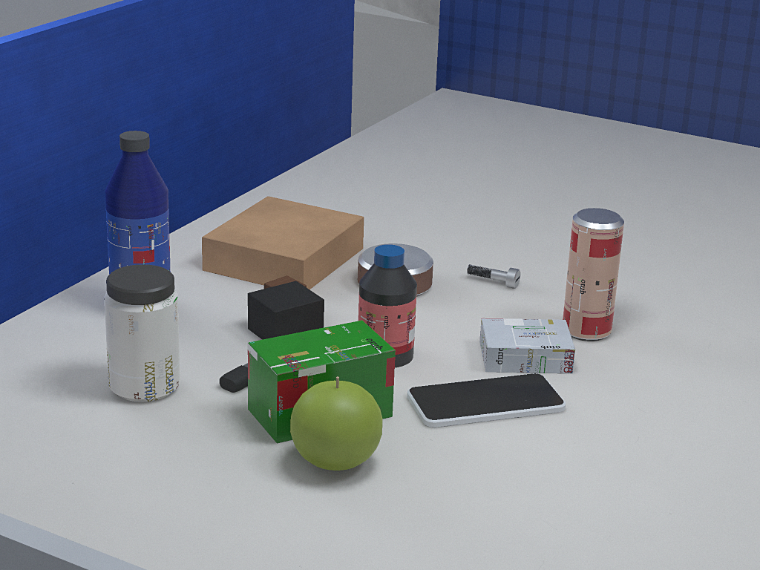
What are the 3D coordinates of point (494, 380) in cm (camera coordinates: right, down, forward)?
(11.3, 9.4, 139.9)

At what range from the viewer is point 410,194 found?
1.881 meters

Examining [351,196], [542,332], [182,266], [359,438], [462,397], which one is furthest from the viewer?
[351,196]

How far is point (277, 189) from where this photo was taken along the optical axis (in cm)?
188.0

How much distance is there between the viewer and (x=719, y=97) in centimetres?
210.9

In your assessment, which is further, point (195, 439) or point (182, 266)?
point (182, 266)

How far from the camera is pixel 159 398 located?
135.3 centimetres

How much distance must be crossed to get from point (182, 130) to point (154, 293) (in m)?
0.751

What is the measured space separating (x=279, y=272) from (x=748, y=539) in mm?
626

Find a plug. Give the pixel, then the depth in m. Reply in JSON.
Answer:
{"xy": [235, 379], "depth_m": 1.370}

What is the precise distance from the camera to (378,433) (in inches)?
48.62

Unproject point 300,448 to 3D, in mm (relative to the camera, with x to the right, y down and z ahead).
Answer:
(-69, 142, 1232)

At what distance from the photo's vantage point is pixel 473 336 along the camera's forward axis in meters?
1.504

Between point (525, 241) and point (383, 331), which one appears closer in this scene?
point (383, 331)

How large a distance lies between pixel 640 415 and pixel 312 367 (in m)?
0.327

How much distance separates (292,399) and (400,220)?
557mm

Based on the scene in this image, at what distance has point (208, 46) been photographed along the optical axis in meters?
2.030

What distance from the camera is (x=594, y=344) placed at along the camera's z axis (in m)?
1.497
